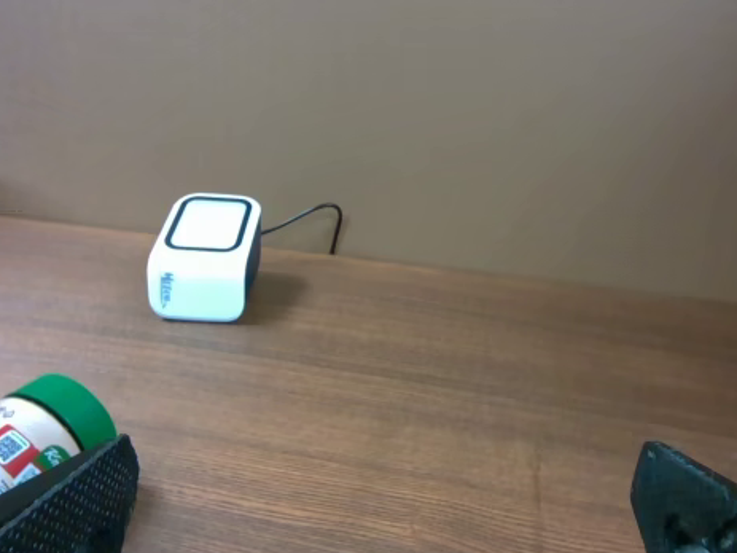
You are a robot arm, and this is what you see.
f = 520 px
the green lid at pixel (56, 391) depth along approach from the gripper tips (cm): 16
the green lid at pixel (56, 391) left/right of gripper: left
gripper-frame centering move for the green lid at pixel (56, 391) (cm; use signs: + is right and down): (-18, 11)
